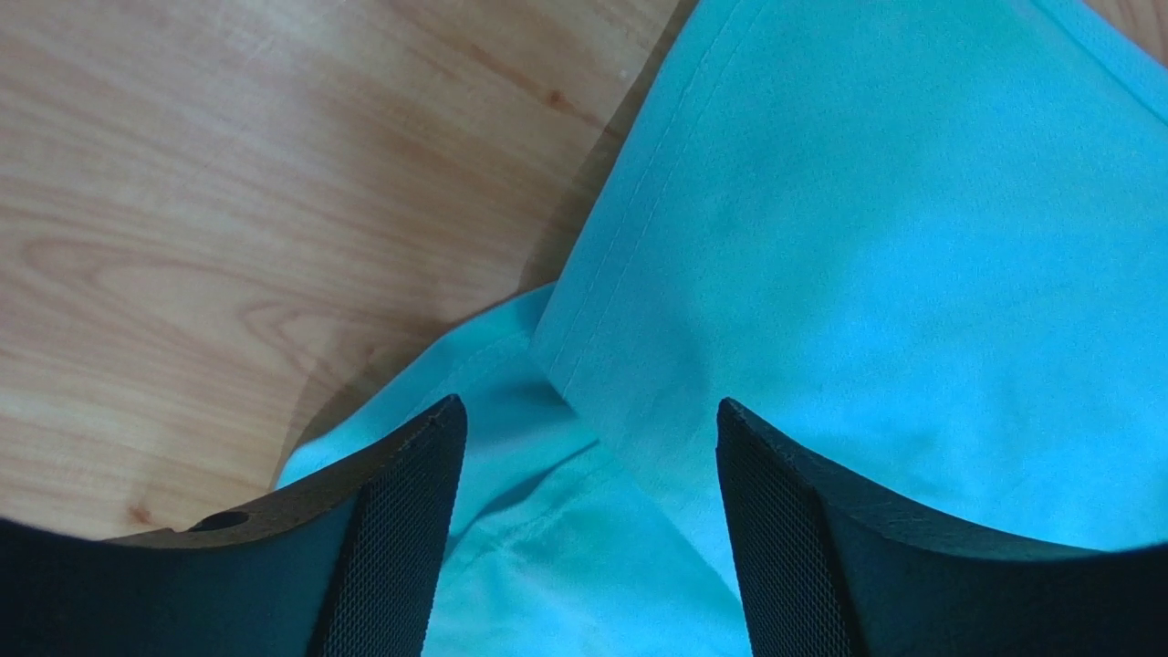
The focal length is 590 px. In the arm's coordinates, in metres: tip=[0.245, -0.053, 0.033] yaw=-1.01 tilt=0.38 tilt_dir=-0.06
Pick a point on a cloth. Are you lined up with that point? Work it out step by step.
Cloth: at (865, 261)
Where the gripper would land: (577, 374)
Offset right in the picture ~ 0.083 m
Offset up in the picture ~ 0.026 m
Picture right, in the arm's axes = (cos(yaw), sin(yaw)) = (cos(-1.01), sin(-1.01)) = (0.532, -0.847)
Picture up, in the arm's axes = (-sin(yaw), cos(yaw)) = (0.847, 0.532)
Move = offset right * picture right + offset up * picture up = 0.083 * (0.532, -0.847) + 0.026 * (0.847, 0.532) = (0.066, -0.056) m
Goal = tip + move = (0.245, -0.053) + (0.066, -0.056) = (0.311, -0.109) m
Distance to move = sqrt(0.066**2 + (-0.056)**2) = 0.087 m
Lined up (within 0.02 m)? 0.087 >= 0.02, so no
